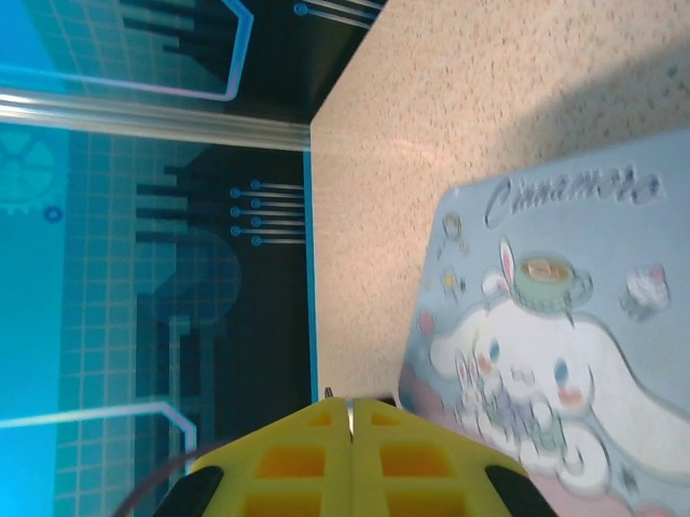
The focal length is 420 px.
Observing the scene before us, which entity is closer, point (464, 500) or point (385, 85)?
point (464, 500)

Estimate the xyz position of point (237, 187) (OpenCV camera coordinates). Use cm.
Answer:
(-20.8, -14.4, 80.8)

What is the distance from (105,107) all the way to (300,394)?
0.62 metres

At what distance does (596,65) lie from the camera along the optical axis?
0.23 metres

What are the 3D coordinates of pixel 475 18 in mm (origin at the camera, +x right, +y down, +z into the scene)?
(104, -196, 336)

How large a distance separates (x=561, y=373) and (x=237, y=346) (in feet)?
2.25

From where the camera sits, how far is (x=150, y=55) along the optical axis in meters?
0.60

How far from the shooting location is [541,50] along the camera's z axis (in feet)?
0.90

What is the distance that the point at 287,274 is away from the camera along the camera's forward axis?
2.692 feet

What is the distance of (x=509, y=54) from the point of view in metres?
0.30

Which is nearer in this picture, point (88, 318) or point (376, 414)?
point (376, 414)

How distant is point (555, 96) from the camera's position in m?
0.26

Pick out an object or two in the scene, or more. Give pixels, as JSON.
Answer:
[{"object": "key", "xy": [349, 407]}]

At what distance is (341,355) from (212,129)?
48.2 centimetres

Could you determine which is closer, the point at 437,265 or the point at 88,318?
the point at 437,265

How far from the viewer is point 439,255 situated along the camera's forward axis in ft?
0.78

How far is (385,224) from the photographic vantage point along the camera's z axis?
1.606ft

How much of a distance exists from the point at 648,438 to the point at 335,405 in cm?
10.4
